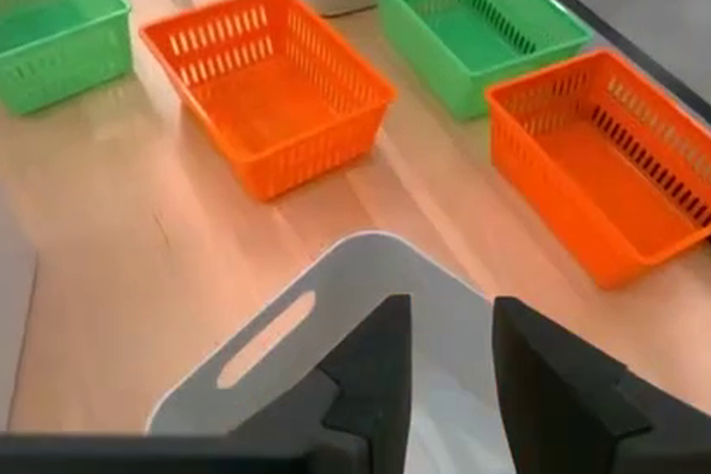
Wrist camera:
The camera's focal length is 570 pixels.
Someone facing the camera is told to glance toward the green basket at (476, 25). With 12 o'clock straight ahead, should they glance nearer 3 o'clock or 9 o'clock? 9 o'clock
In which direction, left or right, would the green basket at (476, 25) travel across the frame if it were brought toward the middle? left
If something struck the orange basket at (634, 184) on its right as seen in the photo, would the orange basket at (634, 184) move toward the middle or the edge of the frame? the middle
